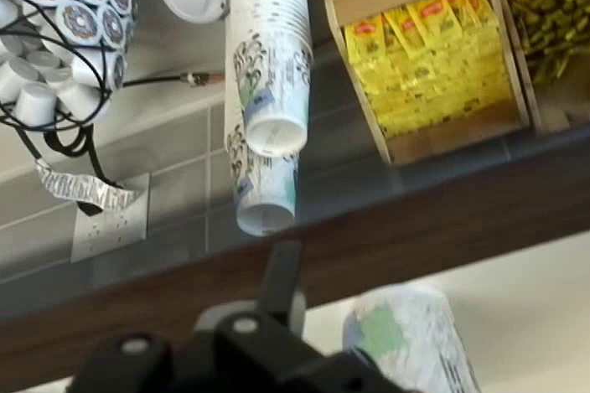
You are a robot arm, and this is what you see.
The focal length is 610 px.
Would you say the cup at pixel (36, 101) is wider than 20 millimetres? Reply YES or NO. YES.
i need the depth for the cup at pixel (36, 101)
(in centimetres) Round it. Roughly 72 centimetres.
